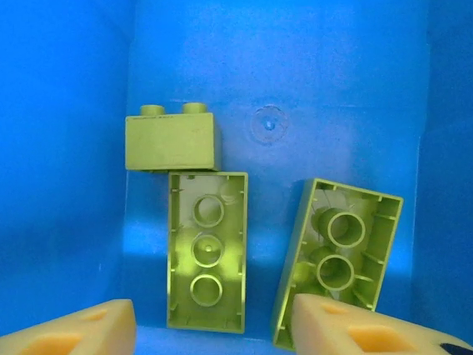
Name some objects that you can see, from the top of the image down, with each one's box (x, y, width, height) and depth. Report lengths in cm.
- green toy brick: [125, 102, 96, 69]; 11.3 cm
- green toy brick: [167, 172, 81, 161]; 13.4 cm
- green toy brick: [271, 178, 132, 171]; 12.0 cm

